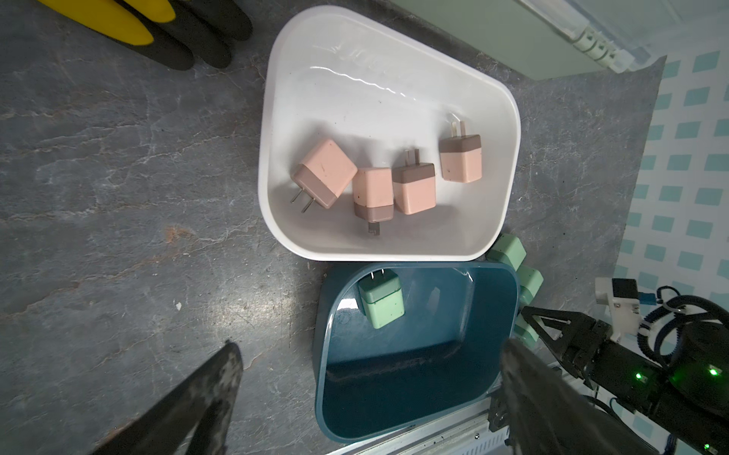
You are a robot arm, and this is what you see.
From the wrist camera view, how far is the dark teal storage box located at 398,375 from the fingertips? A rough figure will do. Close to 251 millimetres.
Report the pinkish-tan plug located at 325,173's offset above or below the gripper's aim line in the gripper's own frame. A rough figure will do. Approximately 24 millimetres up.
Quick one: fingertip distance to the mint green plug located at 507,251? A rough figure will do. It measures 316 millimetres.
